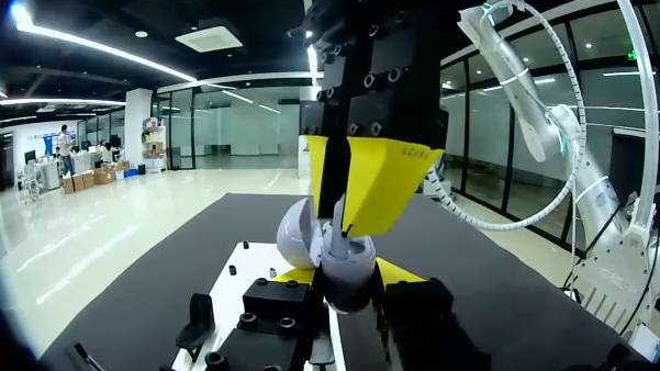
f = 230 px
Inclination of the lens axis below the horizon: 12 degrees
